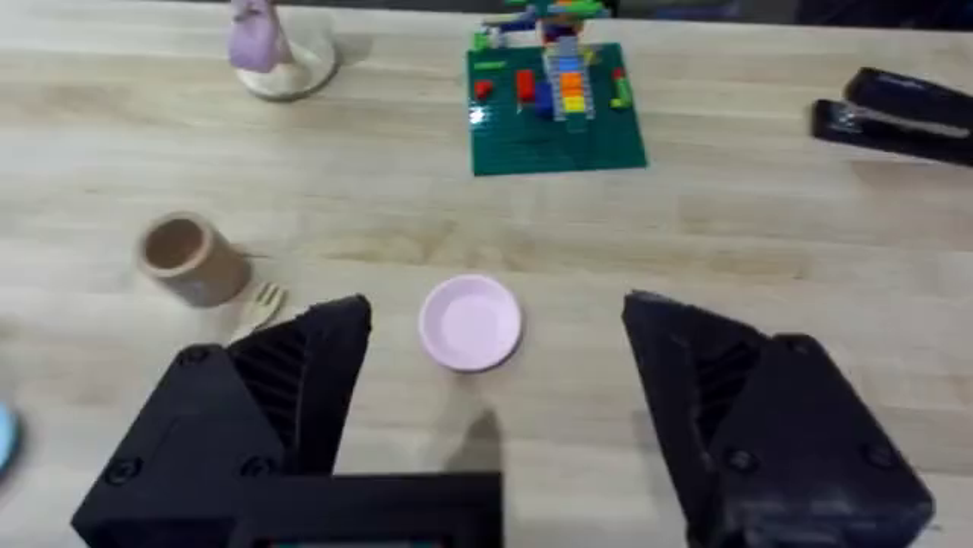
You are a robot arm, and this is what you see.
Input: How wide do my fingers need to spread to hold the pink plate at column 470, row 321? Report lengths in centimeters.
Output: roughly 8.2 cm
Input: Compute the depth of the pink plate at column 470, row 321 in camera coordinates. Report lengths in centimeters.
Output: roughly 43.9 cm
